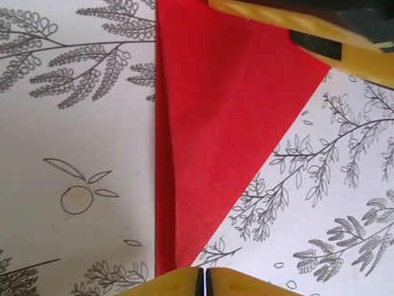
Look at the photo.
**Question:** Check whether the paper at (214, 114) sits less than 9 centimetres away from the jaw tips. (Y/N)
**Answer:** Y

